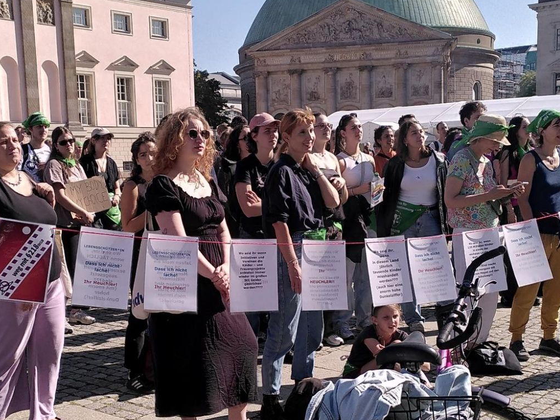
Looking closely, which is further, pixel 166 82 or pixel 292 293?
pixel 166 82

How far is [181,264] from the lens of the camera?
458 centimetres

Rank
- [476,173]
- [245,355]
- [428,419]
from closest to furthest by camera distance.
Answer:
[428,419] < [245,355] < [476,173]

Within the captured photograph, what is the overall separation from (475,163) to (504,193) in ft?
1.21

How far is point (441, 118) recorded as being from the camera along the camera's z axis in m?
26.9

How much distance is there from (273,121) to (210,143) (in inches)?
49.4

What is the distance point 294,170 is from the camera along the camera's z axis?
5548mm

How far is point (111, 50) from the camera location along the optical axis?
4568cm

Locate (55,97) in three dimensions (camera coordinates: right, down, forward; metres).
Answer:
(-12.29, -6.12, 41.91)

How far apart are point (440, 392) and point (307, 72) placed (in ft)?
248

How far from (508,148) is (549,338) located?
2.13 metres

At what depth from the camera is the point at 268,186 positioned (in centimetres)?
539

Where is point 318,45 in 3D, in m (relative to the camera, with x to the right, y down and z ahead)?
(3.63, -15.87, 76.21)

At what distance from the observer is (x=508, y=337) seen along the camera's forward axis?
26.6 ft

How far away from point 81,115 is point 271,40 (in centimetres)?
3731

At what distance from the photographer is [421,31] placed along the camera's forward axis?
244 ft

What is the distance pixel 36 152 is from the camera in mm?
9256

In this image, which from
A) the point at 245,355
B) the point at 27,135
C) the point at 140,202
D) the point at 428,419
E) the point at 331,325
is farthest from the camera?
the point at 27,135

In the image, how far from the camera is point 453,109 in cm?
2795

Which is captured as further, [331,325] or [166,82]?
[166,82]

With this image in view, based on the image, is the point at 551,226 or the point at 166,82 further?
the point at 166,82

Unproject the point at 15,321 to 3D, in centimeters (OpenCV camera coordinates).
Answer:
(-174, 74, 493)

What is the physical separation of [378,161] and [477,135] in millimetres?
3428
